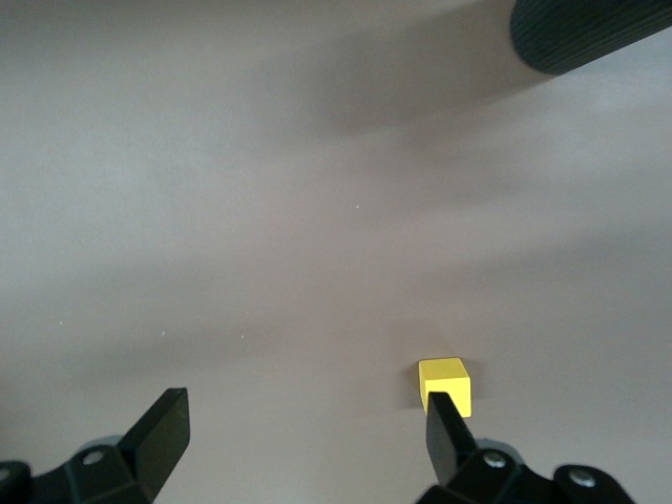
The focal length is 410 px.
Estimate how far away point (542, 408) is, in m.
0.498
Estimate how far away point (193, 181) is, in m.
0.457
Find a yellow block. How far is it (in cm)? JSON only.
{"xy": [442, 375], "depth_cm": 44.9}
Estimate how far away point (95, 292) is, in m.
0.493
